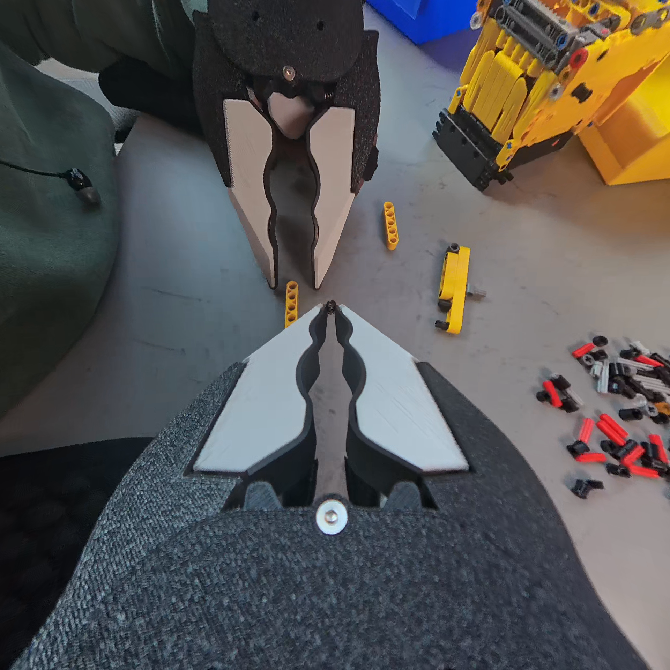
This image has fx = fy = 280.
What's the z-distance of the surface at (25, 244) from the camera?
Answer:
That's 15.2 cm.
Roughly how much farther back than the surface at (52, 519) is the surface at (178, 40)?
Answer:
Roughly 8.9 cm.
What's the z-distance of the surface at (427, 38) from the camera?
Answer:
Maybe 30.5 cm.
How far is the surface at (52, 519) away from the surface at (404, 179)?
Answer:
Close to 31.1 cm.
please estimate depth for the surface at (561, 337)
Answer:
Approximately 19.7 cm.
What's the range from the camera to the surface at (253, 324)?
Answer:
It's 19.0 cm away.
